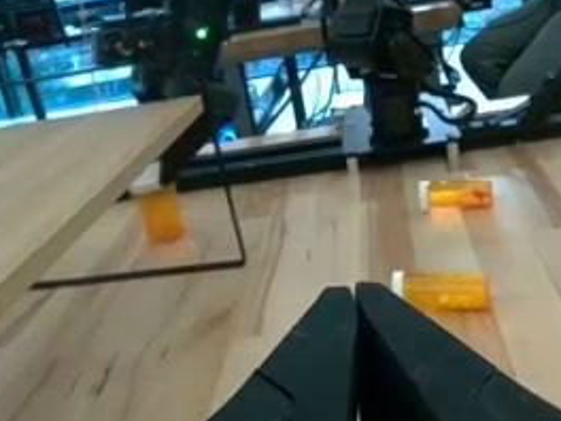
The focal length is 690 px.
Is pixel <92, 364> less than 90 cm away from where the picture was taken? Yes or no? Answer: yes
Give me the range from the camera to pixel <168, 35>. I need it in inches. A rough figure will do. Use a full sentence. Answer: Along the camera's viewing axis, pixel <168, 35> is 23 in out.
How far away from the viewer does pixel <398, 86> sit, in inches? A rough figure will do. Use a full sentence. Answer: The distance between the lens and pixel <398, 86> is 29 in.
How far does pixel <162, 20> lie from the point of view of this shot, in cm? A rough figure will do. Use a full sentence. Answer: From where the picture was taken, pixel <162, 20> is about 58 cm away.
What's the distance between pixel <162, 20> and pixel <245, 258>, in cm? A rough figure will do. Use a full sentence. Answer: distance from pixel <162, 20> to pixel <245, 258> is roughly 21 cm
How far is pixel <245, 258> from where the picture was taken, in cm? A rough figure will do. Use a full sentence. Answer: The range from the camera to pixel <245, 258> is 59 cm.
